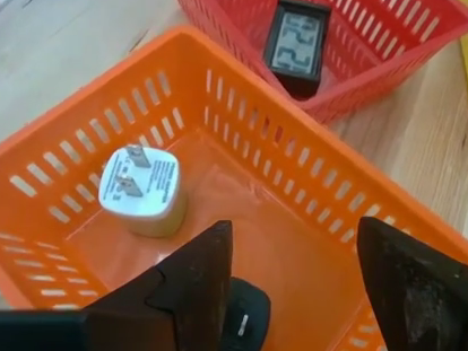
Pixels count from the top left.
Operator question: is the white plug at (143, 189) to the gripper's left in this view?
yes
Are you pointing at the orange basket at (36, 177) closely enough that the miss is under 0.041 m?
no
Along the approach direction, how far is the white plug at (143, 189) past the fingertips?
Roughly 4.1 cm ahead of the tips.
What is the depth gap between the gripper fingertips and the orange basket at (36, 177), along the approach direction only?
About 3.5 cm, forward only.
